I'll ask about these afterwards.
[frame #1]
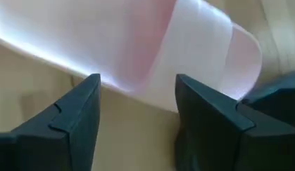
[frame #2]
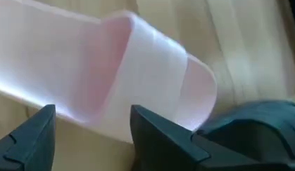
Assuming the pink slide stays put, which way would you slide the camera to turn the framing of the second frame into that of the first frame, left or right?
left
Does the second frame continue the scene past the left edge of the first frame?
no
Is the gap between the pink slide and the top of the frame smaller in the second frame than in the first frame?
no
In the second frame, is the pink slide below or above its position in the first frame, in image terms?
below
